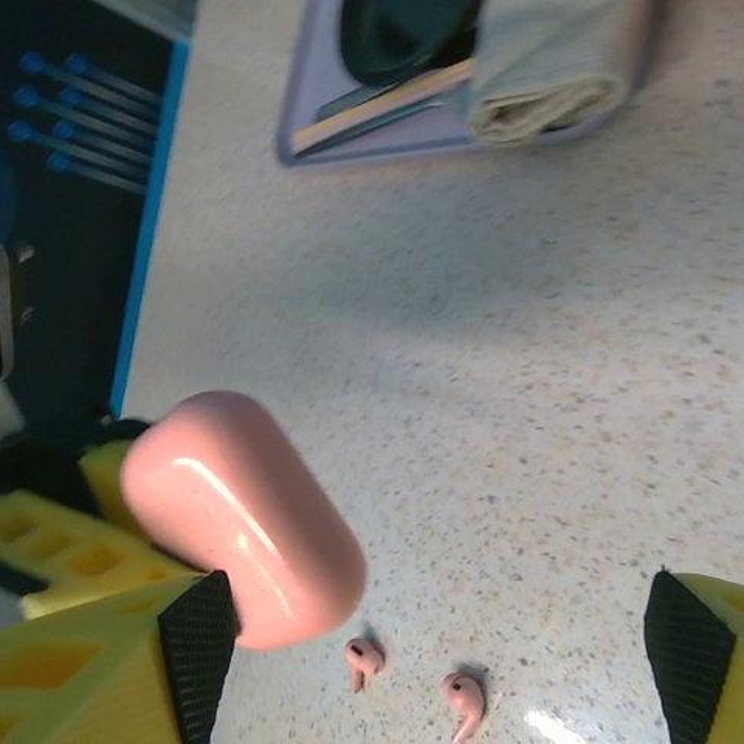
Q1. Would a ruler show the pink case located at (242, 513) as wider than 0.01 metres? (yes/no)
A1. yes

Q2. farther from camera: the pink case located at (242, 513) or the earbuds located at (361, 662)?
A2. earbuds

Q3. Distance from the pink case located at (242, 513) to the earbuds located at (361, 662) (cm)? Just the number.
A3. 24.7

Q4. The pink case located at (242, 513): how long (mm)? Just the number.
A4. 56

